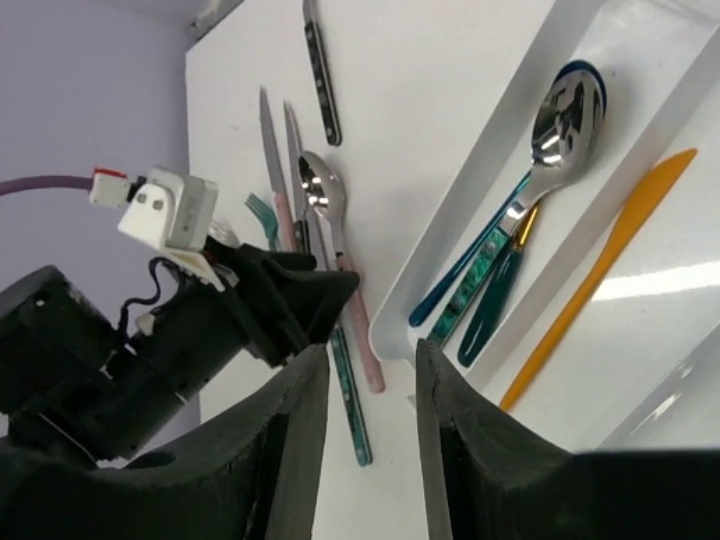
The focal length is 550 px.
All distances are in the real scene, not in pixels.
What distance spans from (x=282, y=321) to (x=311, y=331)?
0.039 meters

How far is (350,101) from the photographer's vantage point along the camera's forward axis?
46.0 centimetres

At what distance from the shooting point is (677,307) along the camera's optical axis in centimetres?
25.7

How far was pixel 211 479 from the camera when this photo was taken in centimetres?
6.3

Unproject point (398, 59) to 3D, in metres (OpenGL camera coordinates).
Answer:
(0.029, 0.158, -0.416)

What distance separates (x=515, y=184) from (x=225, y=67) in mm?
430

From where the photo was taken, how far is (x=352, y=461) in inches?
18.07

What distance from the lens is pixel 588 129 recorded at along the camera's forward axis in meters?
0.272

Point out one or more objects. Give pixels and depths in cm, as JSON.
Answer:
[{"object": "teal handle", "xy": [565, 113], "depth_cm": 27.9}, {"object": "orange plastic knife", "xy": [597, 272], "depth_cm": 28.7}]

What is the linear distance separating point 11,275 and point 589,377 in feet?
1.972

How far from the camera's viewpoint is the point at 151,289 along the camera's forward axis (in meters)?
0.709

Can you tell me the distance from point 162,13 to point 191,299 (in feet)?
1.721

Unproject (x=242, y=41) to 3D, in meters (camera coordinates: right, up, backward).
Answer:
(-0.126, 0.246, -0.606)

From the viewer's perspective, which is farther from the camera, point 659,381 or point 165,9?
point 165,9

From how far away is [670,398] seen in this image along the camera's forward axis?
25.8 cm

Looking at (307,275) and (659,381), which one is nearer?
(659,381)

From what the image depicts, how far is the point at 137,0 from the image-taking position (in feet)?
2.267

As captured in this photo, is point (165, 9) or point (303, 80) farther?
point (165, 9)
